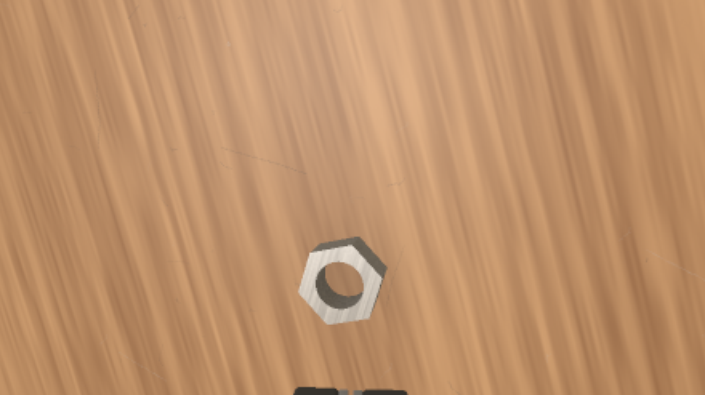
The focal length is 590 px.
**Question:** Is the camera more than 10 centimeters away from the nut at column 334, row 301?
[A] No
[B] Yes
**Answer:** [B] Yes

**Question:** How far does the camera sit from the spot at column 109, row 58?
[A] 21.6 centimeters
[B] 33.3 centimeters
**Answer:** [A] 21.6 centimeters

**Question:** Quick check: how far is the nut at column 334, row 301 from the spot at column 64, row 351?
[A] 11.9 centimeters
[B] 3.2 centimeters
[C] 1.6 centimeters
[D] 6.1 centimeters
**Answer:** [A] 11.9 centimeters

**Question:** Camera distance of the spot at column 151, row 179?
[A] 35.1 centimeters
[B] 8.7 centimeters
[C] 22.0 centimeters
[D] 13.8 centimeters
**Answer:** [C] 22.0 centimeters

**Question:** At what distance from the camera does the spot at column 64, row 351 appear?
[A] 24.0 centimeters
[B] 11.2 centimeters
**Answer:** [A] 24.0 centimeters

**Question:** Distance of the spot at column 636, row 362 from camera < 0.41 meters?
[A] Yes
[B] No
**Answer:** [A] Yes

